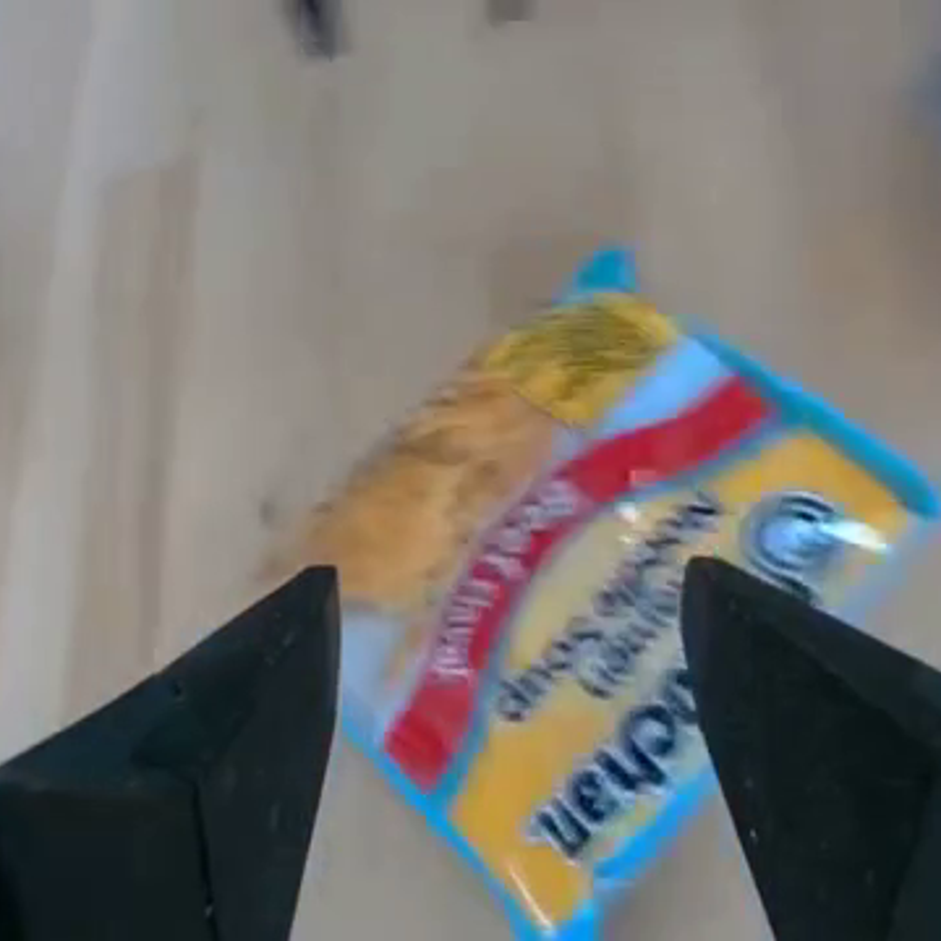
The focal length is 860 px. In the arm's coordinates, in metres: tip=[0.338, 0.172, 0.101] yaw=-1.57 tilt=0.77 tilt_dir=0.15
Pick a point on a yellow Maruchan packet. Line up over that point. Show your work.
Yellow Maruchan packet: at (610, 456)
Where the gripper would land: (527, 697)
Gap right in the picture ≈ 0.021 m
Gap up in the picture ≈ 0.054 m
Picture right, in the arm's axes = (cos(yaw), sin(yaw)) = (cos(-1.57), sin(-1.57)) = (0.001, -1.000)
Picture up, in the arm's axes = (-sin(yaw), cos(yaw)) = (1.000, 0.001)
Move = gap right × picture right + gap up × picture up = 0.021 × (0.001, -1.000) + 0.054 × (1.000, 0.001) = (0.054, -0.021) m
Goal = tip + move = (0.338, 0.172) + (0.054, -0.021) = (0.392, 0.151) m
Distance to move = √(0.054² + (-0.021)²) = 0.058 m
Already lined up (within 0.02 m)? 0.058 ≥ 0.02, so no
